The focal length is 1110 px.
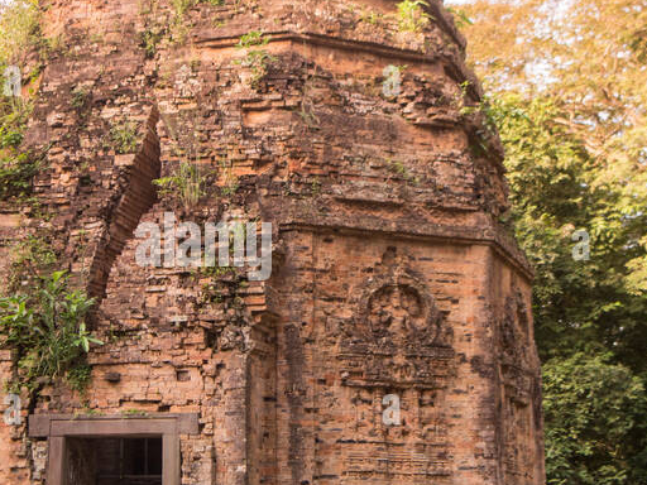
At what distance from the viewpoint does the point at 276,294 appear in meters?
12.7

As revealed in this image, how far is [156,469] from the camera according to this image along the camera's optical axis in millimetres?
15027

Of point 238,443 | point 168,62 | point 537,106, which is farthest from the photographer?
point 537,106

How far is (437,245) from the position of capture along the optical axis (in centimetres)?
1373

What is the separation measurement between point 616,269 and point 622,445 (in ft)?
14.0

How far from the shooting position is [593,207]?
28.4 metres

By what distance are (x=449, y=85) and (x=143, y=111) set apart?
4.02m

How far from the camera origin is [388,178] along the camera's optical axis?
536 inches

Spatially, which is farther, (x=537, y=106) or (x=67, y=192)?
(x=537, y=106)

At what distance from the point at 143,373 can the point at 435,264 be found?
3.85m

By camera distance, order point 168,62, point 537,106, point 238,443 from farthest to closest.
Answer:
point 537,106, point 168,62, point 238,443

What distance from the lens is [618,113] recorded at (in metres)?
29.2

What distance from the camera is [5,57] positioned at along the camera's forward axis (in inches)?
593

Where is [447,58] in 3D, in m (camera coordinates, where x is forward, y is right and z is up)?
(14.69, 1.57, 2.36)

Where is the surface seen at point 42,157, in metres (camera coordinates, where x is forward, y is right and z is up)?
(13.72, -3.55, 1.08)

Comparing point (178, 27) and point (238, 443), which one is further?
point (178, 27)

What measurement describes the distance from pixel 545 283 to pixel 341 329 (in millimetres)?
13847

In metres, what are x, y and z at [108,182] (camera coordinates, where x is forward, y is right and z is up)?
(13.45, -2.65, 0.74)

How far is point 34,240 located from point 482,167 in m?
5.78

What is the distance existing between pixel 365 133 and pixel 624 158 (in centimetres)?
1308

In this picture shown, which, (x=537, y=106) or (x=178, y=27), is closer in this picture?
(x=178, y=27)

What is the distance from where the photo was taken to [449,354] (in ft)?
43.9

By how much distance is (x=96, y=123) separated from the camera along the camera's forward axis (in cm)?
1380
